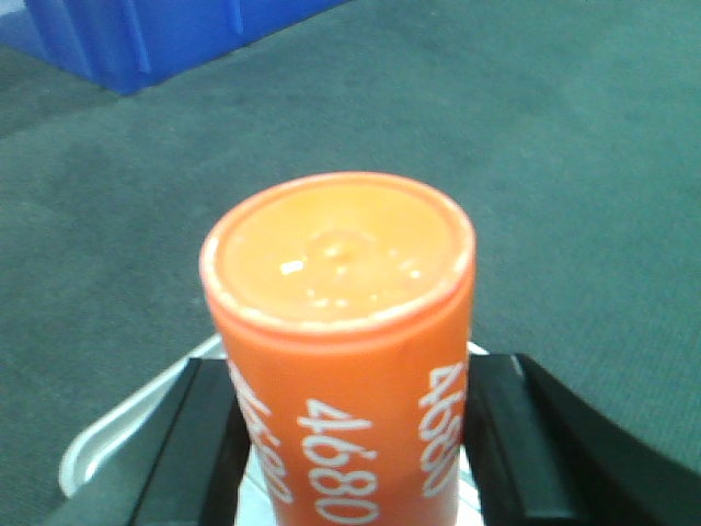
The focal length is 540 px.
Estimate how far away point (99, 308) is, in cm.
26.1
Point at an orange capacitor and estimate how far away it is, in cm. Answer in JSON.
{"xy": [340, 329], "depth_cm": 6.9}
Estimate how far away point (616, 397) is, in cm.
22.1
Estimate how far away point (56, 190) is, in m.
0.335
